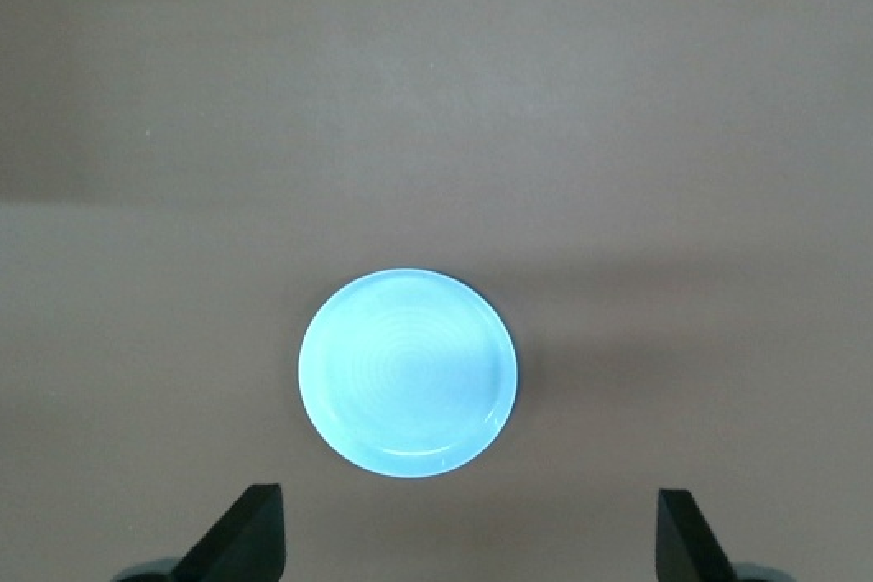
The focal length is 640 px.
Prompt: Left or right: where is the plate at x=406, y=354 relative to the jaws?
Response: left

Prompt: What's the approach distance from the fingertips to the plate? Give it in metres.
Response: 0.385

